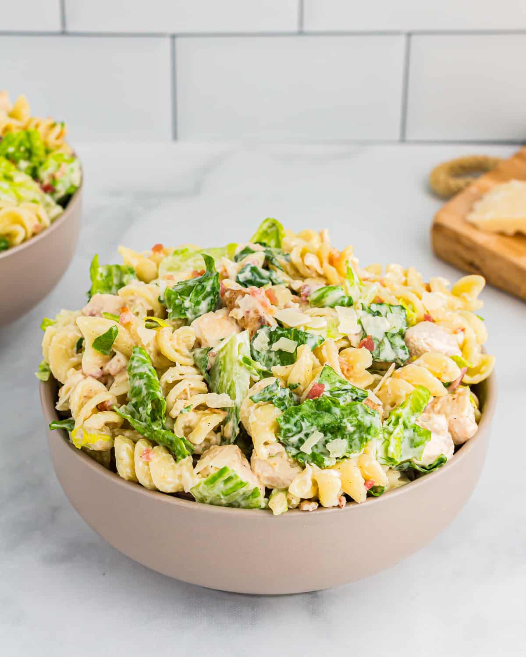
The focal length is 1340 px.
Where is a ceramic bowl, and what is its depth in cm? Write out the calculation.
Position in the image: (260, 532)
Opposite edges: (76, 509), (451, 519)
Span in the image = sqrt((451 - 76)**2 + (519 - 509)**2) = 375 px
Actual span ~ 14.9 cm
Depth = focal length * actual span / span in the image = 1340 * 14.9 / 375 = 53.2 cm
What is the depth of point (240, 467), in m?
0.52
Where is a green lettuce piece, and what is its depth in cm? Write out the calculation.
Position in the image: (149, 406)
Opposite edges: (133, 347), (178, 460)
Span in the image = sqrt((178 - 133)**2 + (460 - 347)**2) = 122 px
Actual span ~ 4.9 cm
Depth = focal length * actual span / span in the image = 1340 * 4.9 / 122 = 53.8 cm
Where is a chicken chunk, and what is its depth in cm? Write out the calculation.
Position in the image: (230, 462)
Opposite edges: (202, 454), (264, 487)
Span in the image = sqrt((264 - 202)**2 + (487 - 454)**2) = 70 px
Actual span ~ 2.7 cm
Depth = focal length * actual span / span in the image = 1340 * 2.7 / 70 = 51.7 cm
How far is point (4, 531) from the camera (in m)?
0.62
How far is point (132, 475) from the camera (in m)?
0.53
